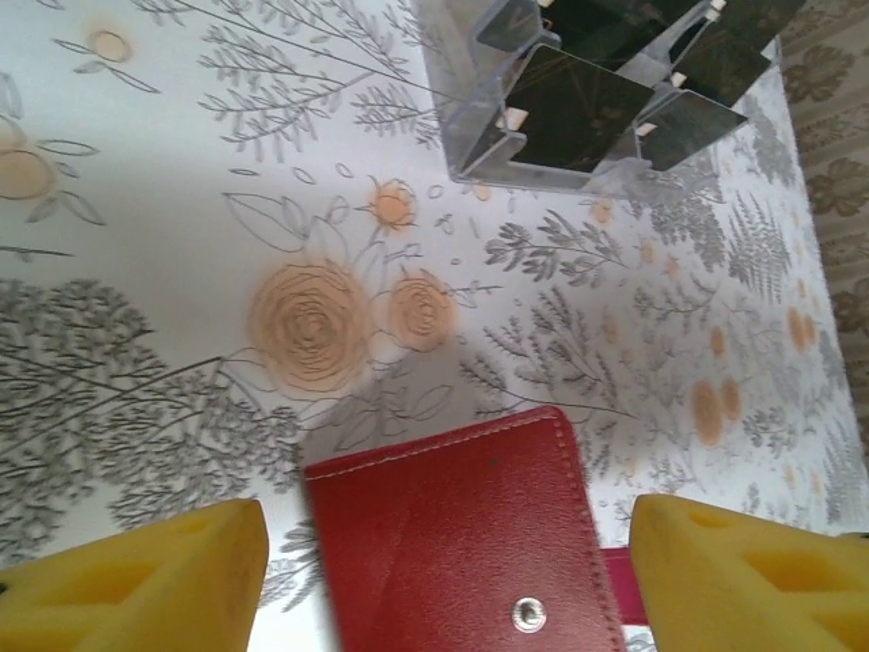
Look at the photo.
How far is the holder @ column 448, row 523 beyond where the jaws currently end, along the gripper axis, in cm? Number only.
3.6

From the gripper's perspective, how far above or below its aim is the holder @ column 448, row 523, in cm? Number only. Use signs: + is down.
3.8

